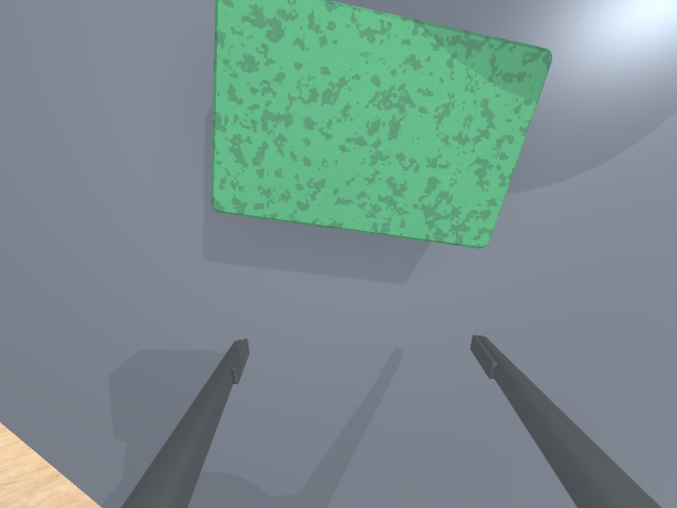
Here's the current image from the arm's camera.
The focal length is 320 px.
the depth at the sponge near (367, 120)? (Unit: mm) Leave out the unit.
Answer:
89
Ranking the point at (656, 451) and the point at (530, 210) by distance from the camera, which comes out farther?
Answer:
point at (656, 451)
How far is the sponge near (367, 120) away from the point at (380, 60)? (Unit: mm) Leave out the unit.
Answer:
15
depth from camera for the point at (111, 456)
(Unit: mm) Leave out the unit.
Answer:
178
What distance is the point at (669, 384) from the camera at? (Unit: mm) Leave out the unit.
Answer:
186
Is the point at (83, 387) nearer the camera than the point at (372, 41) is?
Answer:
no
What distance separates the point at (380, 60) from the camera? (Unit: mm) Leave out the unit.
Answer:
84
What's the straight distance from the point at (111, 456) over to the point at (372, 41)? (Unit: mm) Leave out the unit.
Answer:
236
